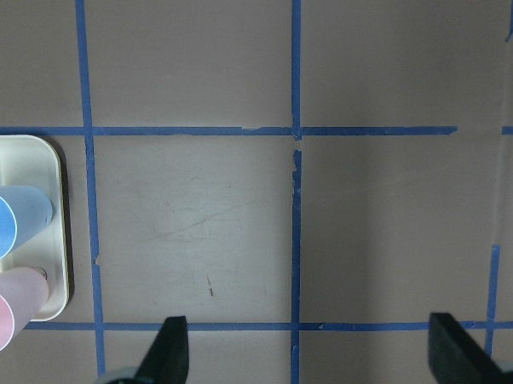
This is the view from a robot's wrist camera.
Decreasing the gripper's distance from the pale blue cup located at <25, 207> requires a lateral move to the left.
In order to be centred horizontally, the pink cup located at <23, 286> would have to be shifted to the right.
The answer for where the pale blue cup located at <25, 207> is vertically in the image relative to the pink cup located at <23, 286> is up.
